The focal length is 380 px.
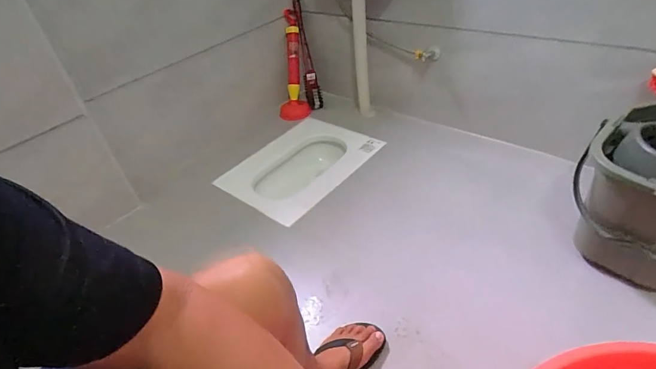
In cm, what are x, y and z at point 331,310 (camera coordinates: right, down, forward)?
(0.8, 31.0, 93.8)

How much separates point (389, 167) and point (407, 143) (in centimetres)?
12.7

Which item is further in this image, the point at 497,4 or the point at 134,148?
the point at 134,148

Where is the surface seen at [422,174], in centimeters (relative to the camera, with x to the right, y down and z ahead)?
(34.6, -3.7, 141.4)

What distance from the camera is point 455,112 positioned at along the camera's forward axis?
162.0 centimetres

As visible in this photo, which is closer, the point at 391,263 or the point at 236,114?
the point at 391,263

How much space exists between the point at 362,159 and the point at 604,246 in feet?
2.50

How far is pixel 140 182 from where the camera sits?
1405 mm

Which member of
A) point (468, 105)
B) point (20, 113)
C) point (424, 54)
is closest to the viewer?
point (20, 113)

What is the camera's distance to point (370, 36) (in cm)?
143.2

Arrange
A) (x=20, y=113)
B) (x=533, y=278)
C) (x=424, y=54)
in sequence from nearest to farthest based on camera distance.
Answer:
(x=20, y=113)
(x=533, y=278)
(x=424, y=54)

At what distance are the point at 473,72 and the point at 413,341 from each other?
3.285 ft

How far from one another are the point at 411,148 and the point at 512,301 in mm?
646

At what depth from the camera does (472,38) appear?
126.6cm

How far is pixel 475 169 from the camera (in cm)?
136.3

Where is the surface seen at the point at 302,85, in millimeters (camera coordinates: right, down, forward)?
(-114, -440, 1708)

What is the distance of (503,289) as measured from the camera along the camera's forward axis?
40.83 inches

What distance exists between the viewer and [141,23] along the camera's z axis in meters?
1.19

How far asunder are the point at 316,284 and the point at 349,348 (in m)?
0.25

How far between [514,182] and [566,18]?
19.80 inches

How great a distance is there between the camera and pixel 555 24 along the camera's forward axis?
1.17 m

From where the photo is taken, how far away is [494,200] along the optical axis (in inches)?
49.58

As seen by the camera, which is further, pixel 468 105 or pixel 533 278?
pixel 468 105
